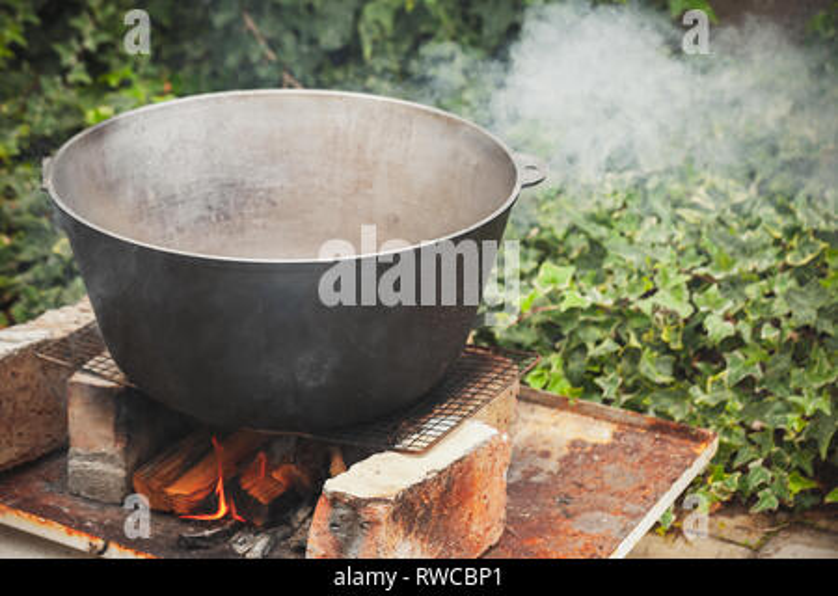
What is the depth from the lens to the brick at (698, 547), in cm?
296.3
